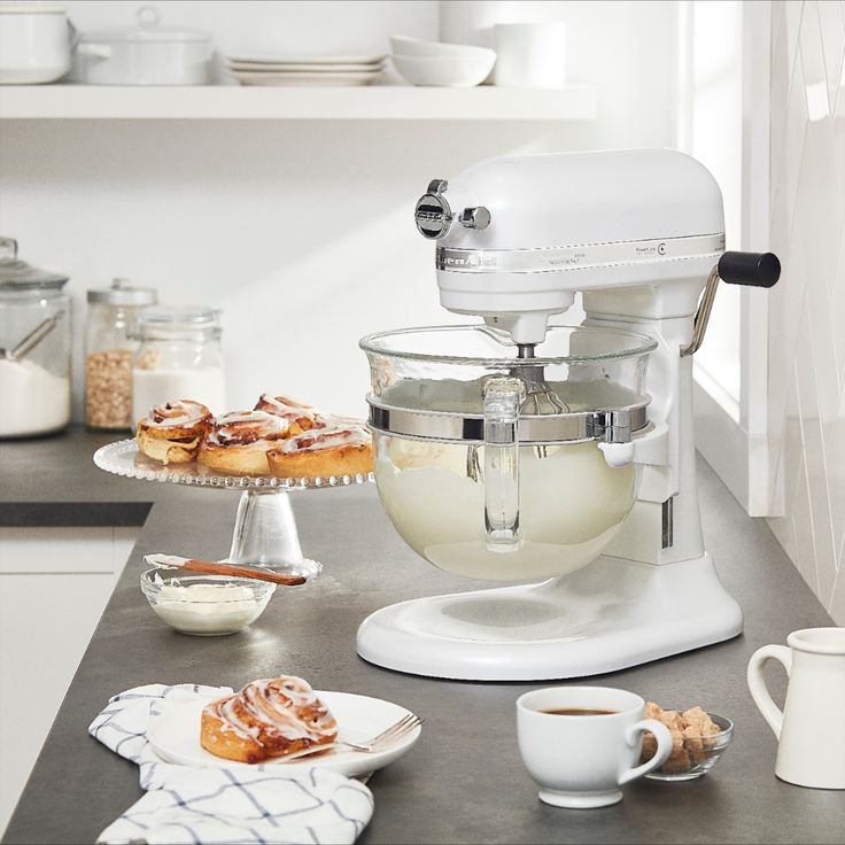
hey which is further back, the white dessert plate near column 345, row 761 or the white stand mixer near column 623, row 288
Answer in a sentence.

Of the pair the white dessert plate near column 345, row 761 and the white stand mixer near column 623, row 288, the one farther out is the white stand mixer.

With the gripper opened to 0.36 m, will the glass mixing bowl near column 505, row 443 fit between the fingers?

Yes

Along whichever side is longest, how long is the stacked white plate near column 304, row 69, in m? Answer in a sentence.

Judging from the image, the stacked white plate near column 304, row 69 is about 0.20 m long.

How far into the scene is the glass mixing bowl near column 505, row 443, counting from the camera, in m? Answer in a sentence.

Seen from the camera, the glass mixing bowl near column 505, row 443 lies at a depth of 1.83 m.

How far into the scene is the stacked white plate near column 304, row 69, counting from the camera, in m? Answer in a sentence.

Looking through the camera, the stacked white plate near column 304, row 69 is about 3.03 m away.

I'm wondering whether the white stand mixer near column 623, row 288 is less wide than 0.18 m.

No

